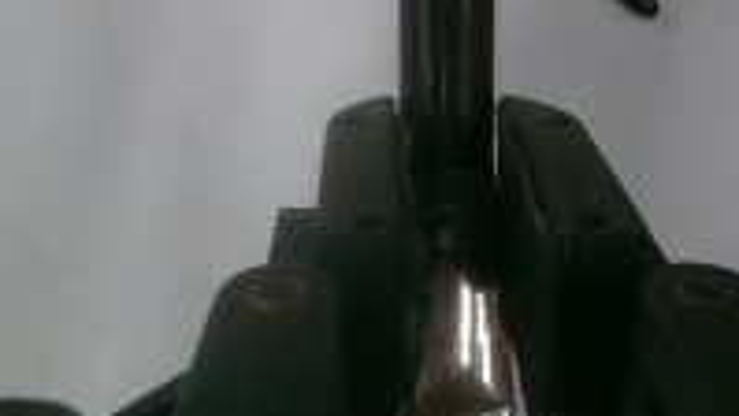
How far back from the lens is point x=57, y=243? Use m.
0.165 m
How far back from the lens is point x=306, y=24? Use m.
0.169 m
How far back from the lens is point x=480, y=343? Use m.
0.093 m
How far back from the lens is point x=302, y=336? Use m.
0.066 m
How far back from the lens is point x=718, y=191? Use m.
0.185 m
How far back from the lens is point x=718, y=280? Use m.
0.073 m
